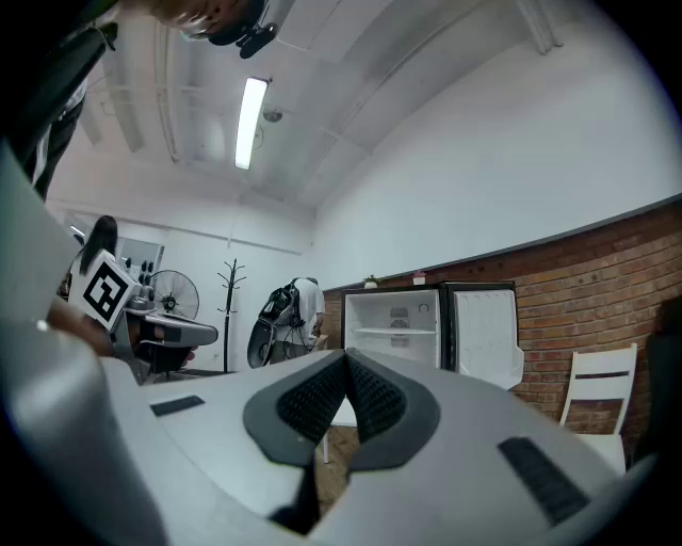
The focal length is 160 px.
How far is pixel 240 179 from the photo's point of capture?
2.314m

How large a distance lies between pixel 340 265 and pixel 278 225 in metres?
1.513

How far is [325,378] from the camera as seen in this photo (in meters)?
0.079

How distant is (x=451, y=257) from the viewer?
91.1 cm

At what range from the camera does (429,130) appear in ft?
3.510

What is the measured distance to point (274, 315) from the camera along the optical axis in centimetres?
142.3

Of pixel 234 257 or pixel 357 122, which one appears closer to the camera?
pixel 357 122

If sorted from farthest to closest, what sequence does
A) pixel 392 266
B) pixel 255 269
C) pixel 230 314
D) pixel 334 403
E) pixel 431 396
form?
pixel 255 269, pixel 230 314, pixel 392 266, pixel 334 403, pixel 431 396

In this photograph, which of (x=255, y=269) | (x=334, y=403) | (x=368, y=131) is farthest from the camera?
(x=255, y=269)

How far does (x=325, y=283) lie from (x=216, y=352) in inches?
73.99

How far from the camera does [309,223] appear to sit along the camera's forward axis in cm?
306.9

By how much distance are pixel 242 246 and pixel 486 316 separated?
287.8 cm

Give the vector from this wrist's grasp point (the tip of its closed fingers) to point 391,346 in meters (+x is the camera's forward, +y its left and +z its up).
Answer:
(0.637, -0.245, -0.320)

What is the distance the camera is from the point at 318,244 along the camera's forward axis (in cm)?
276.3

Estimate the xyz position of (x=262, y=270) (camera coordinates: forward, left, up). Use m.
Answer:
(2.416, 1.297, 0.014)

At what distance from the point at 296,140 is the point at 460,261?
2.305 metres

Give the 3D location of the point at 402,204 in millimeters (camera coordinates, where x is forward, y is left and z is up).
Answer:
(1308, -512, 588)

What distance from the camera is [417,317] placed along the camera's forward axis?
0.712 meters

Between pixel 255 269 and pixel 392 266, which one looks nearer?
pixel 392 266

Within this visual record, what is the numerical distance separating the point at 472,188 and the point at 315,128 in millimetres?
1857

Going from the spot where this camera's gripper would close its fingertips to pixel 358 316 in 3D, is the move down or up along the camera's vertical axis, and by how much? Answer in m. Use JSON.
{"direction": "down", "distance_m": 0.164}

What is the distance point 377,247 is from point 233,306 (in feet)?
6.993

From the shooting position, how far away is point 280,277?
8.386 feet

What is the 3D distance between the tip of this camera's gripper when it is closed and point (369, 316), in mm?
769

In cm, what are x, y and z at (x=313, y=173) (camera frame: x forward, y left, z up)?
(225.6, 46.5, 152.1)

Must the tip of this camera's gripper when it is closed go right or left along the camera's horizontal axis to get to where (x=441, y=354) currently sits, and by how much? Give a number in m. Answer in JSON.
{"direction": "right", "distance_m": 0.331}

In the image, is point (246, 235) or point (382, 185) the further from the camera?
point (246, 235)
